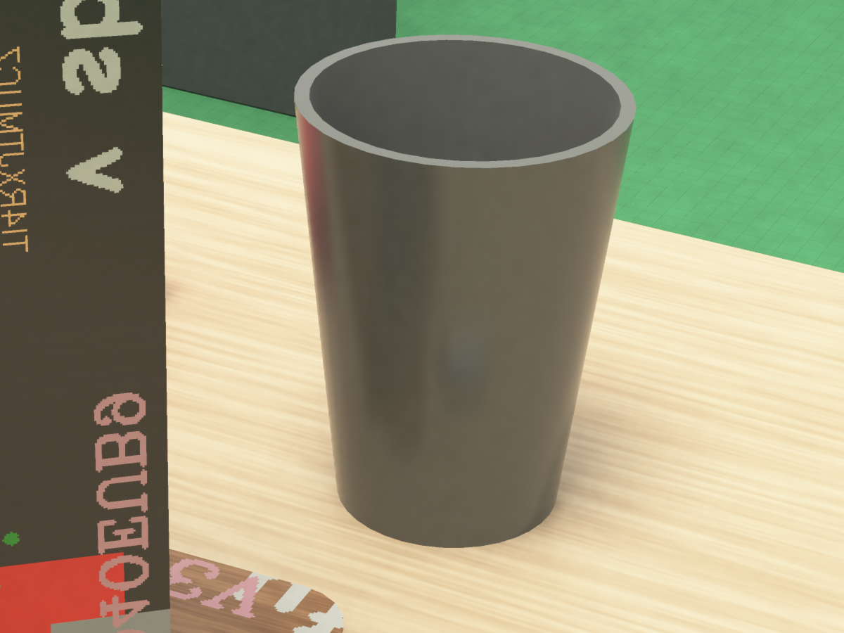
Which sits closer to the camera, pixel column 653, row 48 or pixel column 503, row 377, in this frame?
1) pixel column 503, row 377
2) pixel column 653, row 48
-> 1) pixel column 503, row 377
Which sits closer to the camera, pixel column 148, row 167 or the cup seen at column 456, row 271, in this frame?
1) the cup seen at column 456, row 271
2) pixel column 148, row 167
-> 2) pixel column 148, row 167
Which sits closer to the camera, pixel column 572, row 194 or pixel column 90, row 278, in this frame?
1) pixel column 90, row 278
2) pixel column 572, row 194
-> 1) pixel column 90, row 278
I'd like to know the distance between the cup seen at column 456, row 271 and pixel column 477, row 511.
1) 1.8 cm
2) 10.9 cm
3) 5.9 cm
4) 3.2 cm
-> 3) 5.9 cm
What's the camera's distance to pixel column 477, row 511?
1) 74.9 cm
2) 50.7 cm
3) 34.3 cm
-> 2) 50.7 cm
how far away is pixel column 538, row 489 from the camera in this shot
1) 51.3 cm
2) 33.3 cm
-> 1) 51.3 cm
Estimate how far pixel column 148, row 167 lies from pixel column 538, row 489 in the physical scene.
1) 4.7 cm
2) 19.3 cm
3) 2.3 cm
4) 9.5 cm
-> 2) 19.3 cm
